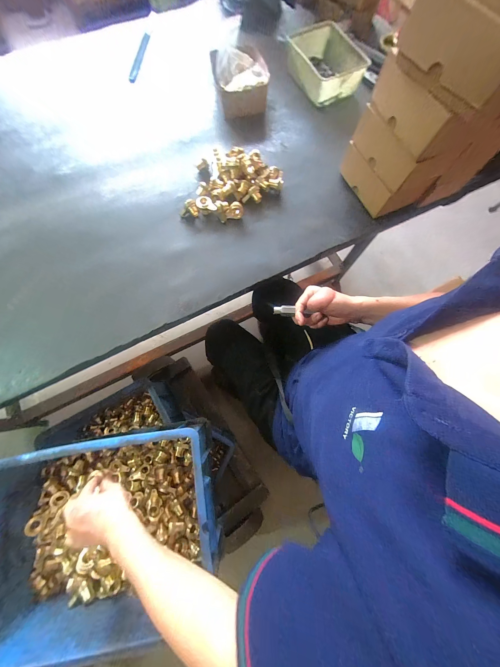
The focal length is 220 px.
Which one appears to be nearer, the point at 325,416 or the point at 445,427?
the point at 445,427

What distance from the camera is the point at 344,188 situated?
1.744 feet

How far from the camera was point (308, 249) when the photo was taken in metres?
0.483

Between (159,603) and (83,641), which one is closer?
(159,603)

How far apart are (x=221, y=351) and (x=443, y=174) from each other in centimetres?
63.4

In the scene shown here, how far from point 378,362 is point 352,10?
1.096 meters

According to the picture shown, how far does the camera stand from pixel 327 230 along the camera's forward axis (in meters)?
0.499

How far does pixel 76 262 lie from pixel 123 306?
14.2 centimetres

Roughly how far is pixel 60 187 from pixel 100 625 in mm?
872

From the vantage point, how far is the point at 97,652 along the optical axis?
333 mm

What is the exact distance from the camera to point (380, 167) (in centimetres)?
42.8

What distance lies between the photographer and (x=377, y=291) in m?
1.287

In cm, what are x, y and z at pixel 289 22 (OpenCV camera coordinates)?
(12.8, -99.8, 69.7)

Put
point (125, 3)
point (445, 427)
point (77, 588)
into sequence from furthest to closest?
point (125, 3) → point (77, 588) → point (445, 427)

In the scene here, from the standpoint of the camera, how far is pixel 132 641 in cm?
34.0

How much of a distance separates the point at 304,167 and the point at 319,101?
0.760 feet

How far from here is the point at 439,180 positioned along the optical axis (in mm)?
464

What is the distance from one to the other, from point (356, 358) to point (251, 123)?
0.685 metres

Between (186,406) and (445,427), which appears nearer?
(445,427)

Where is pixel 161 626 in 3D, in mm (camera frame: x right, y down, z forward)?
(-100, 330, 245)

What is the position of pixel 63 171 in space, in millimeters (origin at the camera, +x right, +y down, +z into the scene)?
(-451, -392, 527)

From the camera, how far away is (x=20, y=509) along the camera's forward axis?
43.2cm

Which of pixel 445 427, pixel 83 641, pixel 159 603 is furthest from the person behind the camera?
pixel 83 641
